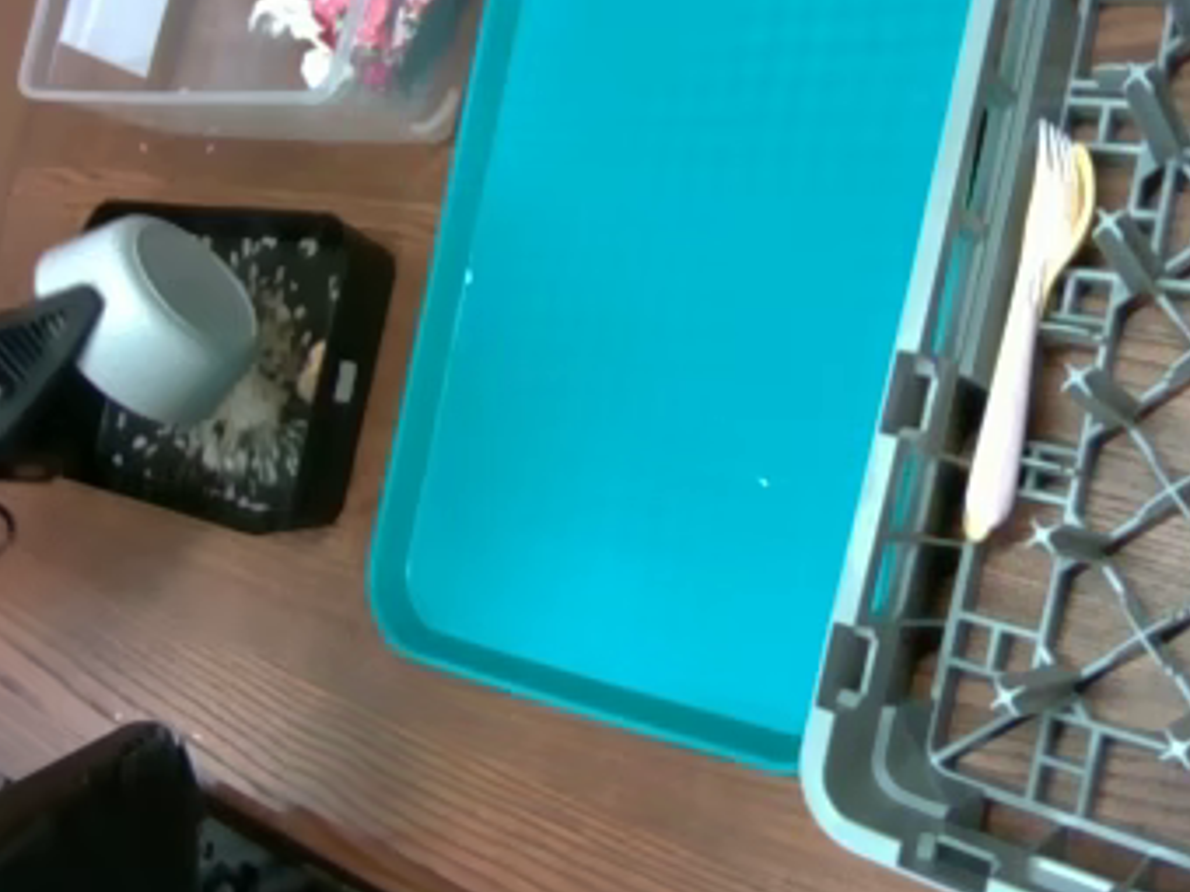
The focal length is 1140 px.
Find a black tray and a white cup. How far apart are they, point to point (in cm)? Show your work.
Black tray: at (257, 480), depth ≈ 64.8 cm
White cup: at (169, 344), depth ≈ 57.1 cm
Gap across the image ≈ 7.7 cm
Depth gap = 64.8 - 57.1 = 7.7 cm
Total distance = sqrt(gap across the image^2 + depth gap^2) = sqrt(7.7^2 + 7.7^2) = 10.9 cm
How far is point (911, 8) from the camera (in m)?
0.528
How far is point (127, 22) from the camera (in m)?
0.787
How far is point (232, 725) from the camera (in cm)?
66.5
